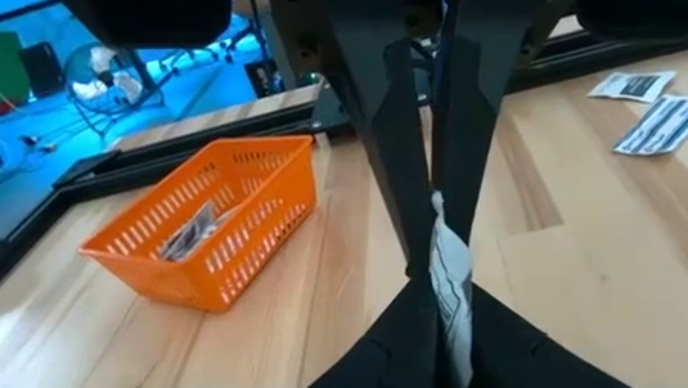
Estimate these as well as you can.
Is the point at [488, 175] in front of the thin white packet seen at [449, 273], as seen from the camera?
no
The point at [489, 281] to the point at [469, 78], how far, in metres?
0.204 m
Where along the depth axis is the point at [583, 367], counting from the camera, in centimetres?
6.2 cm
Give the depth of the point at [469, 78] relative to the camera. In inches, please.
4.5 in
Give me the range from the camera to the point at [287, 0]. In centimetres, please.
11.5 cm
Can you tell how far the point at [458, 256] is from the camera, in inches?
3.6 in
